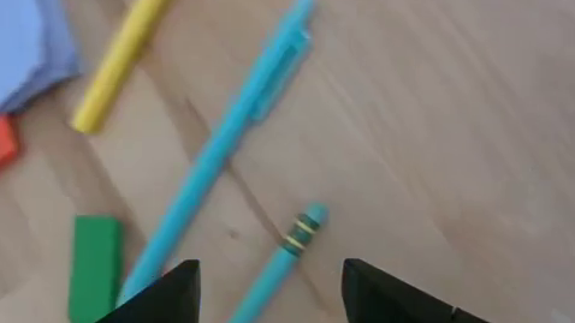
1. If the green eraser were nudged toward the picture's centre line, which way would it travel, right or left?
right
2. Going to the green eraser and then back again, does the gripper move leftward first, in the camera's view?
yes
